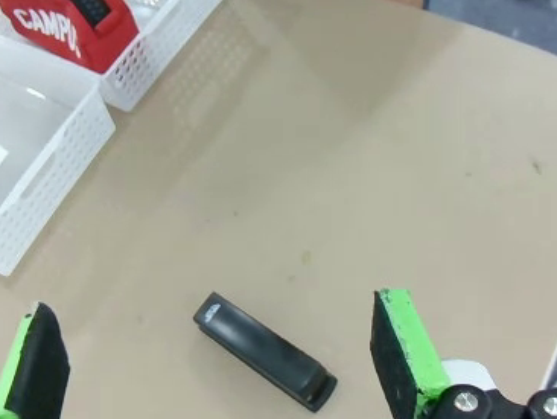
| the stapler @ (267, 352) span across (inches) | 1.3 |
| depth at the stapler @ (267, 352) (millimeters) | 389 |
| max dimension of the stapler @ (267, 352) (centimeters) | 11.9 |
